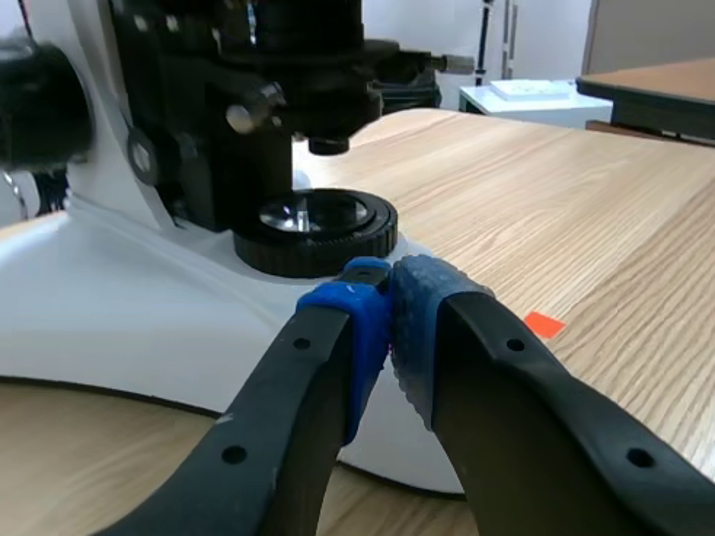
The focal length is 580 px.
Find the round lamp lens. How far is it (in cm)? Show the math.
Location: (318, 227)
Edge pixels: (235, 233), (396, 233)
Size in the image = 396 − 235 = 161 px
True size ≈ 6.0 cm
Distance = focal length × true size / size in the image = 580 × 6.0 / 161 = 21.6 cm
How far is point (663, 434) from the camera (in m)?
0.231
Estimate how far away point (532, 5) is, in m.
2.531
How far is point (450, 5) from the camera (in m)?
2.377
